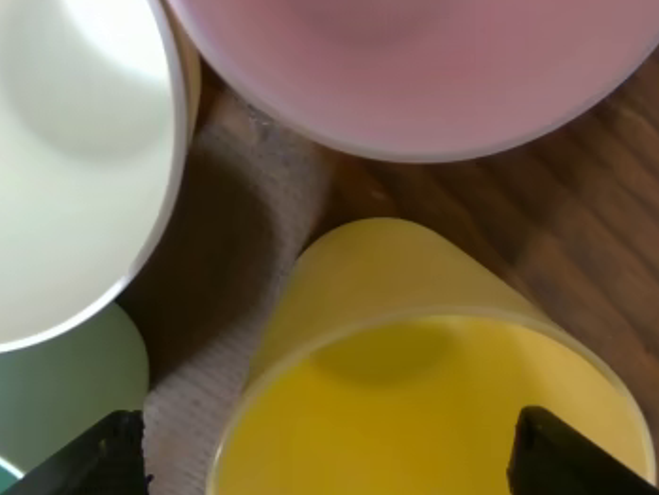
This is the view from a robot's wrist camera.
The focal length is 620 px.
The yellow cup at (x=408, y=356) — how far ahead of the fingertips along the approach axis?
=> Estimated 8.2 centimetres.
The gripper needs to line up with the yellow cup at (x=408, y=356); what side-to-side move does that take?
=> It comes to 3.0 centimetres to the right.
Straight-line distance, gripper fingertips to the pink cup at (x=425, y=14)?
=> The fingertips are 11.7 centimetres from the pink cup at (x=425, y=14).
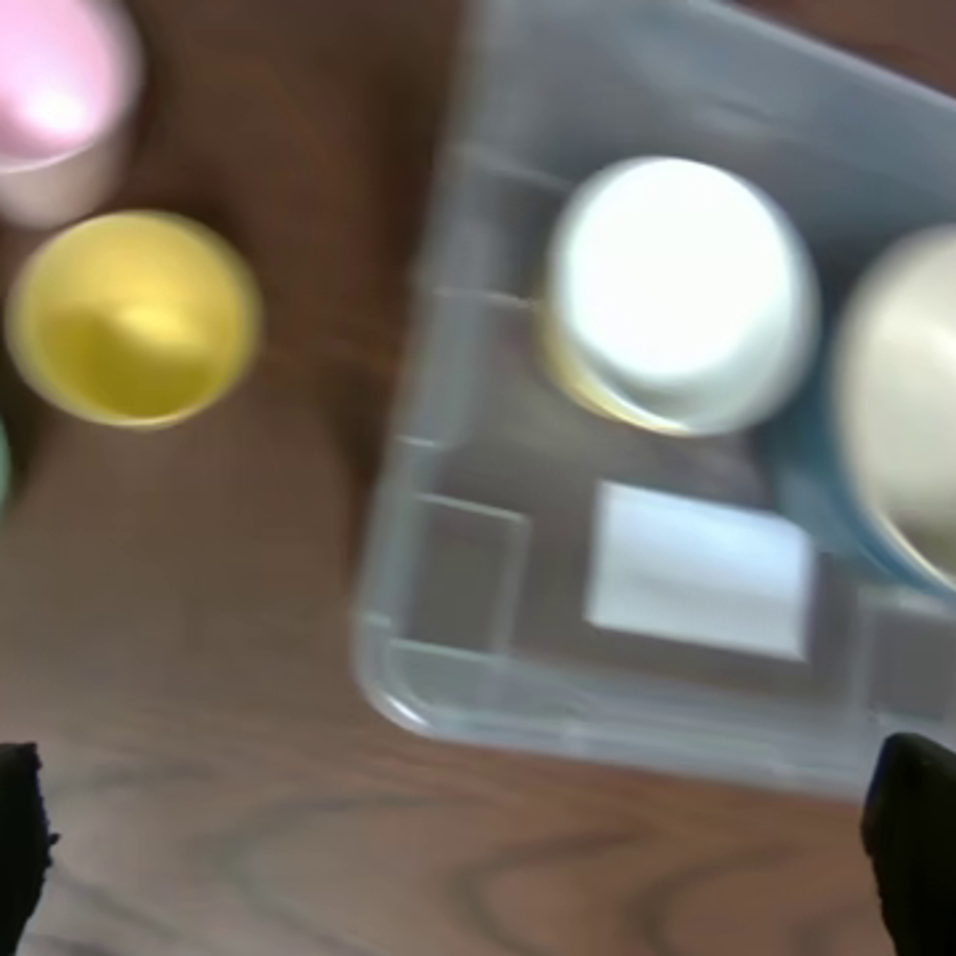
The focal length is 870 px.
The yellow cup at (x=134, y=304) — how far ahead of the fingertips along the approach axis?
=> Estimated 28.7 centimetres.
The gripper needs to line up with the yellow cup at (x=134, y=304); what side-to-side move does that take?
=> It comes to 12.9 centimetres to the left.
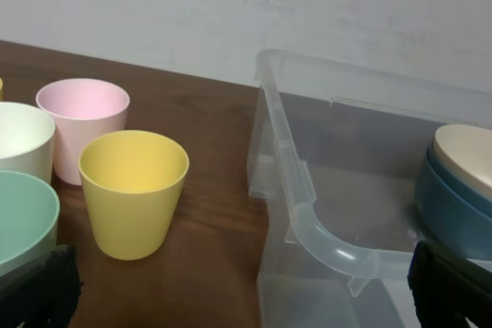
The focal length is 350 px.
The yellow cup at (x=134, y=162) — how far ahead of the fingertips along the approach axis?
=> Estimated 18.2 centimetres.
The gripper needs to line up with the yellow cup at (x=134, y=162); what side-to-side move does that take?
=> It comes to 8.7 centimetres to the left.
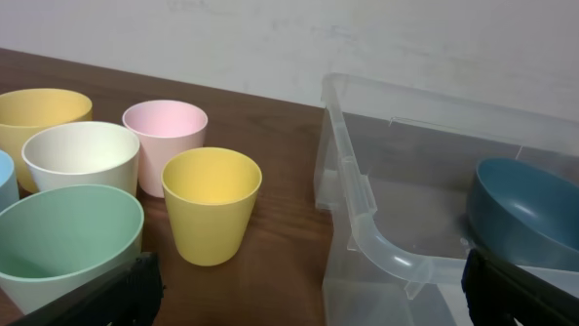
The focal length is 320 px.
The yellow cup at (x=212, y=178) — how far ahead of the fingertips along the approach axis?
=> Estimated 18.2 centimetres.
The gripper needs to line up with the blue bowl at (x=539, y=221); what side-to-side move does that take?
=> It comes to 29.8 centimetres to the right.
